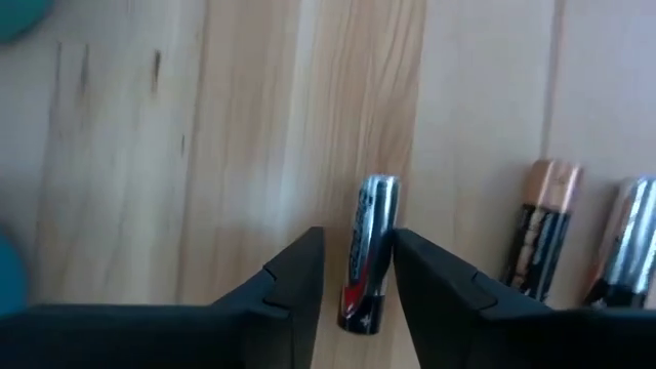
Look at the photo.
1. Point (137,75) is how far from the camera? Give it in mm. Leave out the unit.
118
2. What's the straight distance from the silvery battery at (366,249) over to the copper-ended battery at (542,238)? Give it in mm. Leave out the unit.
54
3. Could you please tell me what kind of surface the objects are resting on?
A light wooden surface.
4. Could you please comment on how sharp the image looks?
Somewhat soft and blurry.
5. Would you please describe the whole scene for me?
A black two-fingered gripper is positioned around a silver, red and black battery on a light wooden surface. Two more batteries lie to the right, one with a copper-coloured end and one at the edge of the view. Parts of teal and blue objects are visible along the left edge.
